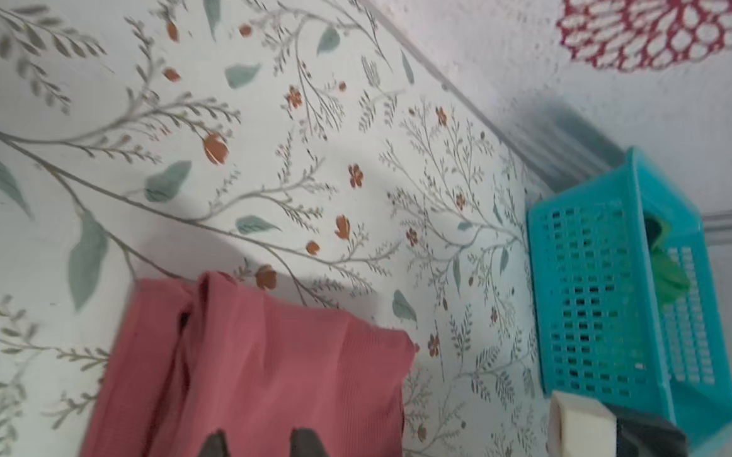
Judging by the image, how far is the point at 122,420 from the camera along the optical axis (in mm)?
160

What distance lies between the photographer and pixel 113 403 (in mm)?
160

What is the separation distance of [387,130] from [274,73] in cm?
11.6

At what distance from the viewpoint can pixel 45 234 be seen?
149 mm

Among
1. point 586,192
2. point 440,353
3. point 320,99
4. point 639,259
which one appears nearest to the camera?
point 320,99

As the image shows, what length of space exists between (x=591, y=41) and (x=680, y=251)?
38.5 cm

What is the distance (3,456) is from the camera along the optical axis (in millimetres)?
132

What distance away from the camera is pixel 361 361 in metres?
0.248

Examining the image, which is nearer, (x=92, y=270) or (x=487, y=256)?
(x=92, y=270)

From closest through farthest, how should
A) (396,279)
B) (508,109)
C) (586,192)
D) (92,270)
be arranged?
(92,270) → (396,279) → (586,192) → (508,109)

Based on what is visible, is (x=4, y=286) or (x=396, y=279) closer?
(x=4, y=286)

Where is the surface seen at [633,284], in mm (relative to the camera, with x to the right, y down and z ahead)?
(227, 45, 441)

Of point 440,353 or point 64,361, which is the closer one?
point 64,361

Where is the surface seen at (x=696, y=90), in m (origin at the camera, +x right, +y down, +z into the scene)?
(0.322, -0.133, 0.514)

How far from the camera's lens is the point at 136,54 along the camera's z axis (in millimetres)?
189

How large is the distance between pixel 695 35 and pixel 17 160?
53.4 cm

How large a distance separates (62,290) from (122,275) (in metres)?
0.025

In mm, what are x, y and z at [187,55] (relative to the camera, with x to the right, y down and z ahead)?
(-98, -89, 212)

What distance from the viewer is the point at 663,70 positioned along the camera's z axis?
48.6 cm

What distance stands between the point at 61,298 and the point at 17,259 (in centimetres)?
2.3

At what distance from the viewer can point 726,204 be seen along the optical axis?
2.410ft

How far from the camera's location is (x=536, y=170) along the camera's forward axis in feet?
1.910

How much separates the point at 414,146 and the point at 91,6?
0.264 meters
